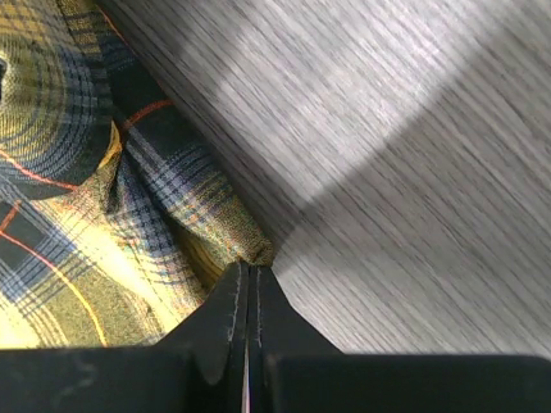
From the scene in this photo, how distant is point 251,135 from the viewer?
0.149 meters

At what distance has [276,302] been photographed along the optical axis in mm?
110

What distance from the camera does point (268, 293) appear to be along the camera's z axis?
11.6 centimetres

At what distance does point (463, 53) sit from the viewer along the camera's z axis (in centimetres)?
11.0

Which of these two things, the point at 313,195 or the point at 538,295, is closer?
the point at 538,295

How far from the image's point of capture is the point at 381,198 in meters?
0.136

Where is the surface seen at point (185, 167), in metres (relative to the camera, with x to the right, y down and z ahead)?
(-0.027, -0.012, 0.149)

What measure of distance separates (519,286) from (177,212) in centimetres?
9.5

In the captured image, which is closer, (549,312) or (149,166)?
(549,312)

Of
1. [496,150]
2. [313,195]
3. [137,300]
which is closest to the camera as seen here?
[496,150]

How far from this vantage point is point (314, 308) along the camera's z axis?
0.167 m

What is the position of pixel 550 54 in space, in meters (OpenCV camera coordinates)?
(0.055, -0.030, 0.102)

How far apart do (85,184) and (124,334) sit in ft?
0.217

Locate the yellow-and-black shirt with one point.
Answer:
[3, 164]

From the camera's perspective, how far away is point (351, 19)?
0.390 feet

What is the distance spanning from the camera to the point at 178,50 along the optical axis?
0.149 meters

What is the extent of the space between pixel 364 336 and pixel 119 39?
0.394 feet

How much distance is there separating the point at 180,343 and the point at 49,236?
0.378 ft
